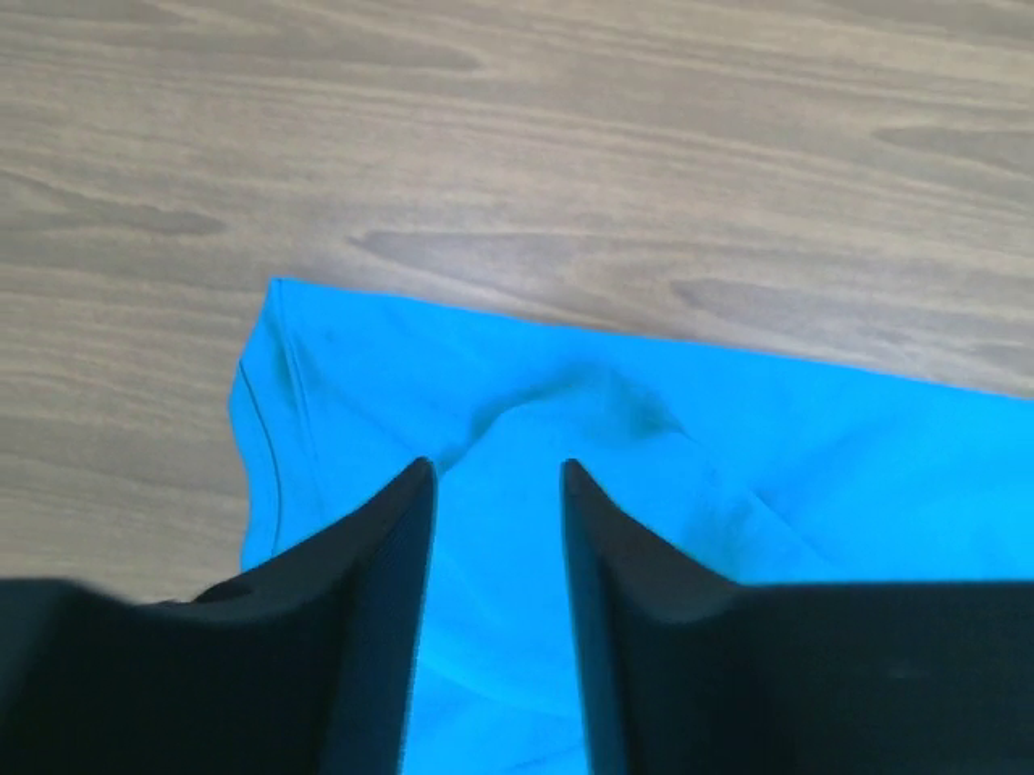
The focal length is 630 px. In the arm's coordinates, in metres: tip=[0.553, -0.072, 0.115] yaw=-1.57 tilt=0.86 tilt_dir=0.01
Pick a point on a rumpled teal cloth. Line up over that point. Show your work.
Rumpled teal cloth: pixel (647, 469)
Where the gripper would land: (509, 443)
Gap right in the image ≈ 0.051 m
Gap up in the image ≈ -0.010 m
Image right, in the arm's axes = (cos(yaw), sin(yaw)) = (cos(-1.57), sin(-1.57)) = (0.001, -1.000)
Image up, in the arm's axes = (-sin(yaw), cos(yaw)) = (1.000, 0.001)
Move = gap right × image right + gap up × image up = 0.051 × (0.001, -1.000) + (-0.010) × (1.000, 0.001) = (-0.010, -0.051) m
New position = tip + move = (0.553, -0.072) + (-0.010, -0.051) = (0.543, -0.123) m
Length of the move = √((-0.010)² + (-0.051)²) = 0.052 m
Lined up already (within 0.02 m)? 0.052 ≥ 0.02, so no
